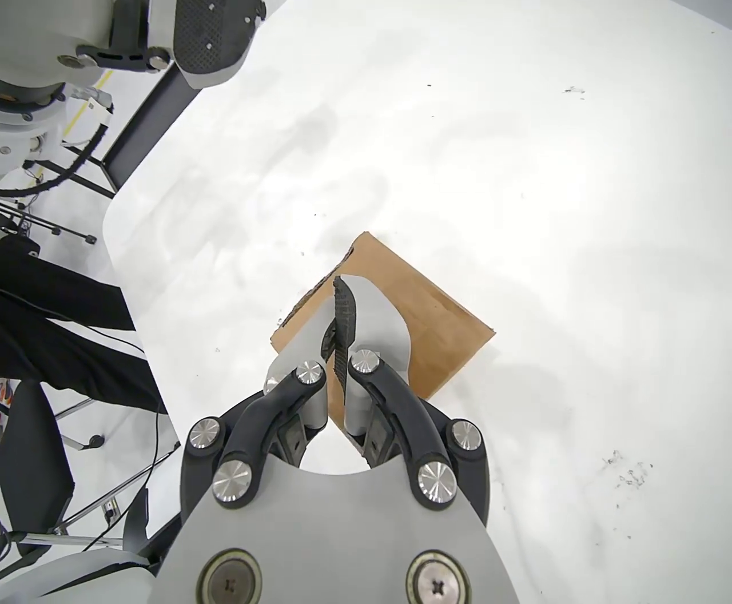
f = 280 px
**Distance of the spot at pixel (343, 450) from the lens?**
~20.5 cm

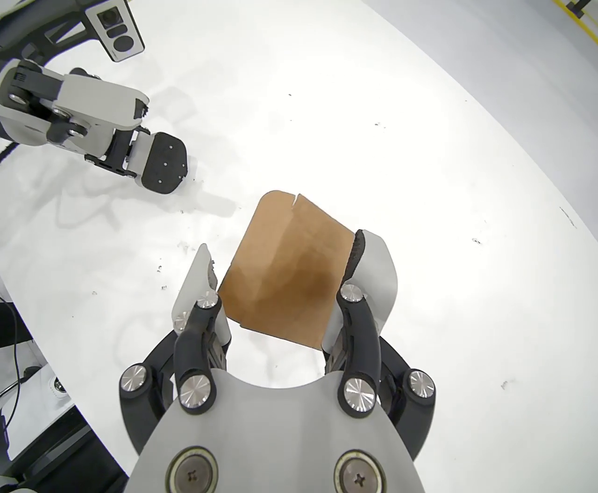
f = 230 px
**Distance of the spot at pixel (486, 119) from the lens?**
~27.0 cm

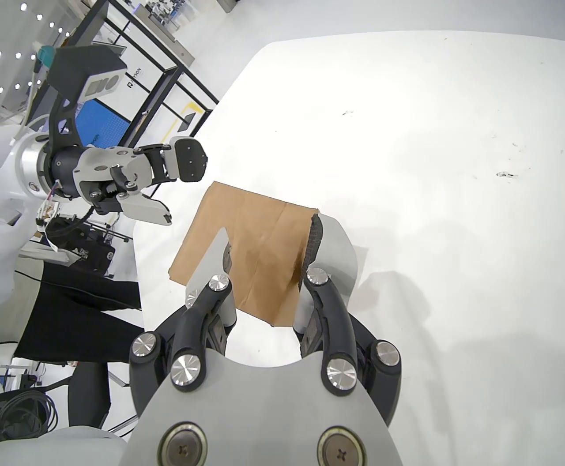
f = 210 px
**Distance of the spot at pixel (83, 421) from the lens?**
~76.0 cm

